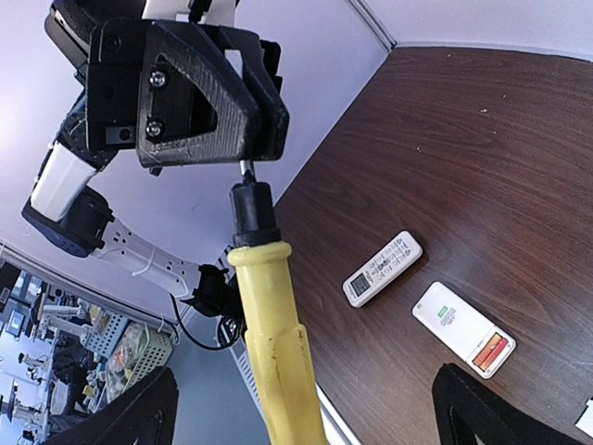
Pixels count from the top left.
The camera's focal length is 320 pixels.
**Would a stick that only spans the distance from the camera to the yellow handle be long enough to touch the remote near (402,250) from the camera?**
No.

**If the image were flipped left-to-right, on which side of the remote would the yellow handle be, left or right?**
Right.

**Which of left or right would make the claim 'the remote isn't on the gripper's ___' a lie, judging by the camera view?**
Right.

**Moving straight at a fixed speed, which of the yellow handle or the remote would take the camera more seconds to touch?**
The remote.

